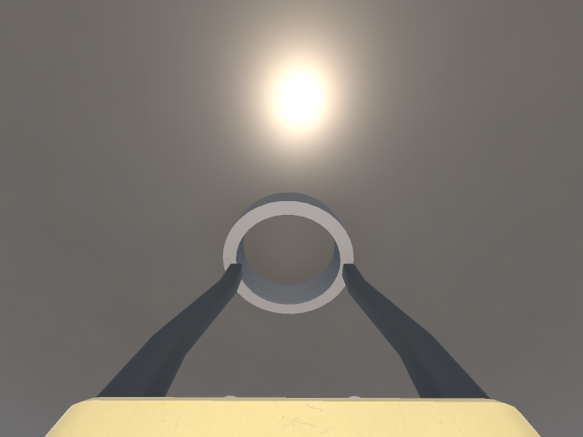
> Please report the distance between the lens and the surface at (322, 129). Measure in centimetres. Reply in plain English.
About 14cm from the camera.
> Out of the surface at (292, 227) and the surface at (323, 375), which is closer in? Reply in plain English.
Pretty sure it's the surface at (292, 227).
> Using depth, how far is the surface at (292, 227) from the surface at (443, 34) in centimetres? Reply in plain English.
roughly 15cm
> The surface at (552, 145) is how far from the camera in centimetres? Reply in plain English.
14cm, roughly.
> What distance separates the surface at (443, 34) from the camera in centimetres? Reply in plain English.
Close to 12cm.
